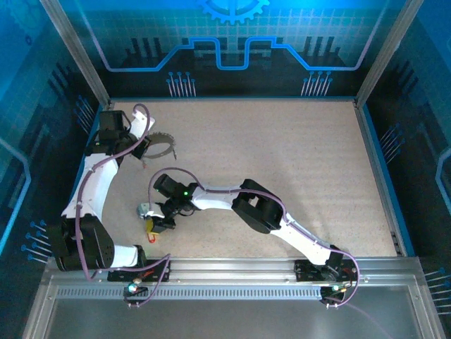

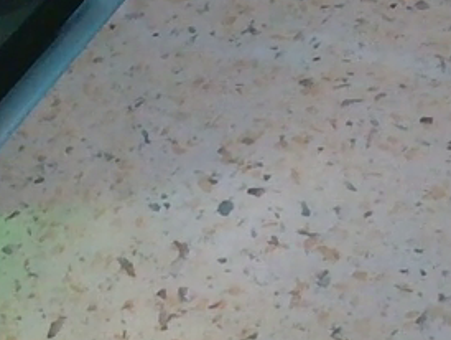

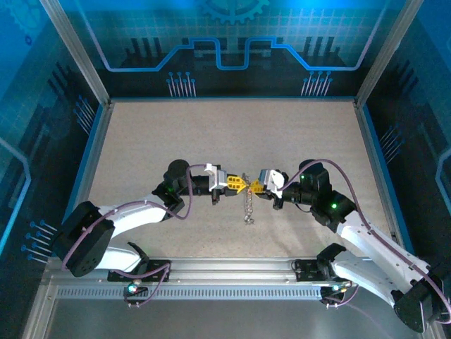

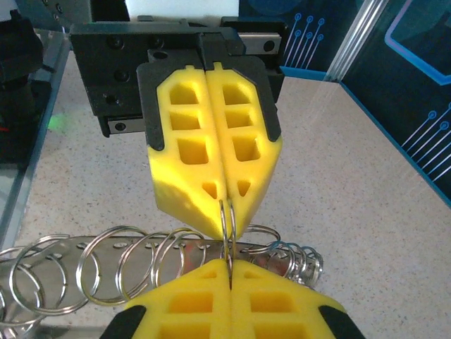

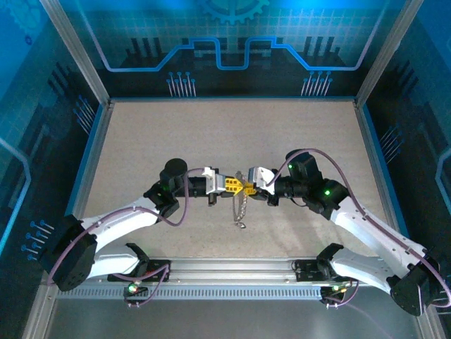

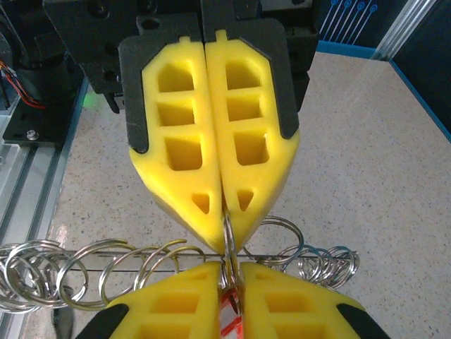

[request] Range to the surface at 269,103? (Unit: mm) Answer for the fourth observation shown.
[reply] 111 mm
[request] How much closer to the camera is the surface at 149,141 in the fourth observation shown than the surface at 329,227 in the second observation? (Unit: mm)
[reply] 31 mm
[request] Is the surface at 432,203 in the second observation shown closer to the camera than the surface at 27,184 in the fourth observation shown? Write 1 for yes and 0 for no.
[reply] 1
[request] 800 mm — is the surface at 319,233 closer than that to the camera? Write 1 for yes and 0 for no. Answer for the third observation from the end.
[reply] 1
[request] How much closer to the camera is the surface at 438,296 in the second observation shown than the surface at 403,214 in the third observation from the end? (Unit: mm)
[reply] 369 mm
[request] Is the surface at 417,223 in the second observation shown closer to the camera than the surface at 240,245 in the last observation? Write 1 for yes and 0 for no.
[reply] 0
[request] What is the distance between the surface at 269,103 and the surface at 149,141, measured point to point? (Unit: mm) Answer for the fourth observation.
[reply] 50 mm
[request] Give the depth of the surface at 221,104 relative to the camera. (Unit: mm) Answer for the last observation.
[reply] 82 mm
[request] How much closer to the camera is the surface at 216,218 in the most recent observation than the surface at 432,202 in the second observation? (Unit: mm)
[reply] 50 mm
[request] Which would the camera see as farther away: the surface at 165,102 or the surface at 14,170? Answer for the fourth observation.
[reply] the surface at 14,170
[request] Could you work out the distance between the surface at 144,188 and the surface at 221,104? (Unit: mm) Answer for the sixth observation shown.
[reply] 300 mm
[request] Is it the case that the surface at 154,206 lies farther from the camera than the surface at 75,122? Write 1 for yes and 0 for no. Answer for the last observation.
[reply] 0
